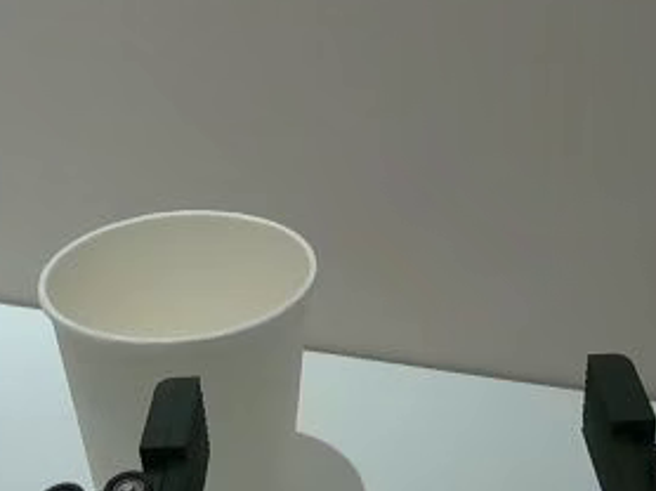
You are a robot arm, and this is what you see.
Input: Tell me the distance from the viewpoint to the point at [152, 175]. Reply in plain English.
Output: It's 42.9 cm away.
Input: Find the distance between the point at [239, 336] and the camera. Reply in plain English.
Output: Around 26.8 cm.
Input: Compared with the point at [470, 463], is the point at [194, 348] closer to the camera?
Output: yes
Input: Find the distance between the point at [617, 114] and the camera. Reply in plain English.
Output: Approximately 34.5 cm.
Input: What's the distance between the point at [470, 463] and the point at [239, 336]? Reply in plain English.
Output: They're about 15.6 cm apart.
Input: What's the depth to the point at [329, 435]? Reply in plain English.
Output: Around 40.1 cm.
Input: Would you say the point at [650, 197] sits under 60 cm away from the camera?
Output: yes
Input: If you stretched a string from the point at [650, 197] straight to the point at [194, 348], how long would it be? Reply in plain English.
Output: Around 19.5 cm, point to point.
